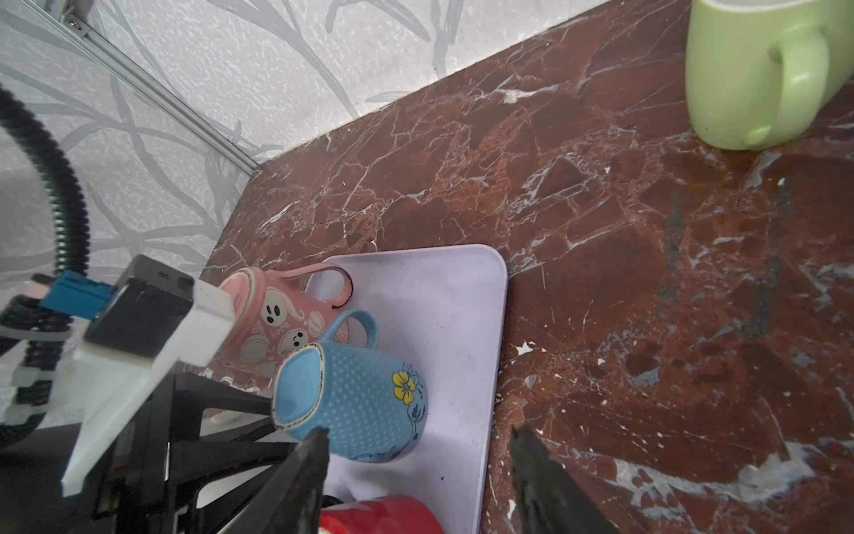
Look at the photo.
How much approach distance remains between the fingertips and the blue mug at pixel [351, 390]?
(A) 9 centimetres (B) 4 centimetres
(A) 9 centimetres

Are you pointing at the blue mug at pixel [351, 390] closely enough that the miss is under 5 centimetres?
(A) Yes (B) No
(B) No

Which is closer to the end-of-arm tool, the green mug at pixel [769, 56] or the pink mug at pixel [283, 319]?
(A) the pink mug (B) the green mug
(A) the pink mug

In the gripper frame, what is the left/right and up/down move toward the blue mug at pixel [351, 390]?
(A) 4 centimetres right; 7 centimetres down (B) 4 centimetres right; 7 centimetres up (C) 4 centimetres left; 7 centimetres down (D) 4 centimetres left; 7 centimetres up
(C) 4 centimetres left; 7 centimetres down

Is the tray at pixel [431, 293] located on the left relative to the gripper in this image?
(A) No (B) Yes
(A) No

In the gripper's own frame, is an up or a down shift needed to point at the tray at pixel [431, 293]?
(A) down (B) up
(A) down

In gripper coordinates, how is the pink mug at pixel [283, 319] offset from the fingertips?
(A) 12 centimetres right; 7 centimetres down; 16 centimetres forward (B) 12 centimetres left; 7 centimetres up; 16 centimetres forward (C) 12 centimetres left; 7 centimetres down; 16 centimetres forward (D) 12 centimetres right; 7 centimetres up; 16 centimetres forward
(C) 12 centimetres left; 7 centimetres down; 16 centimetres forward

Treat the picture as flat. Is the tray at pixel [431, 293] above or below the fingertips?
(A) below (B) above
(B) above

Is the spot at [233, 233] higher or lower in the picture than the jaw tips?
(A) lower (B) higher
(B) higher

